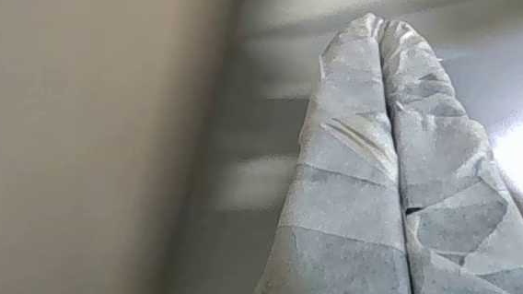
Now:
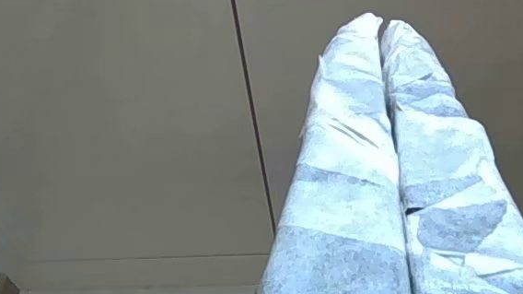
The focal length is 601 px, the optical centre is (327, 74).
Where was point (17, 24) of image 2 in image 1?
out of view
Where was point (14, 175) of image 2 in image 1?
out of view
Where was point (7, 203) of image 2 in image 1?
out of view
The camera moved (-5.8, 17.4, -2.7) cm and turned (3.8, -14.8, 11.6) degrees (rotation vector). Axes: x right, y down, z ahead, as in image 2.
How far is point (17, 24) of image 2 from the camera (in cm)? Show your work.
Same point in image 1: out of view, so can't triangulate
Depth: about 66.4 cm
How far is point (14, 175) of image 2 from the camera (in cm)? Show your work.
Same point in image 1: out of view, so can't triangulate
Depth: about 85.2 cm
